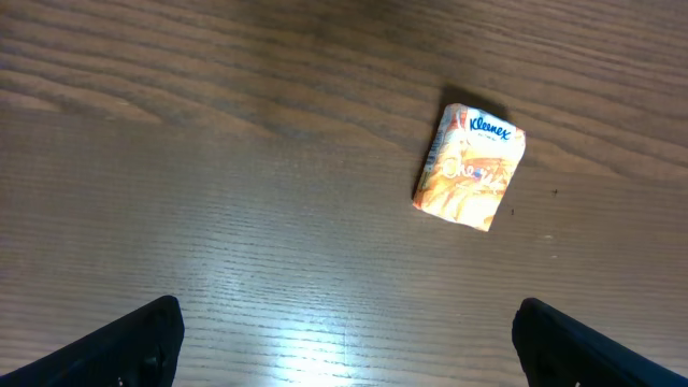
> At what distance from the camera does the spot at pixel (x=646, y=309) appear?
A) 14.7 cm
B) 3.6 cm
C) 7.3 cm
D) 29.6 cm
D
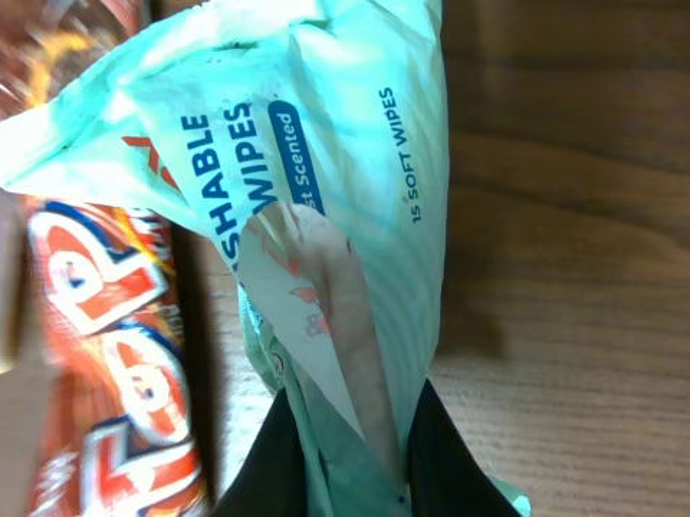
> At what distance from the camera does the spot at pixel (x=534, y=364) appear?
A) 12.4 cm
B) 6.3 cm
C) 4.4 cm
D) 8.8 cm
A
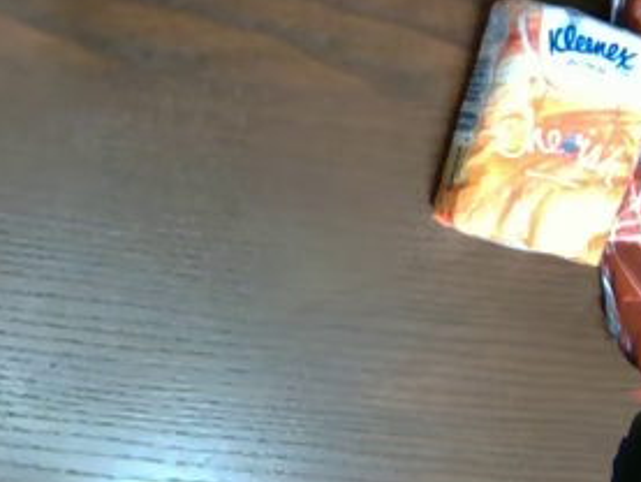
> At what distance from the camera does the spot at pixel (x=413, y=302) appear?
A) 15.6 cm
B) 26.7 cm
B
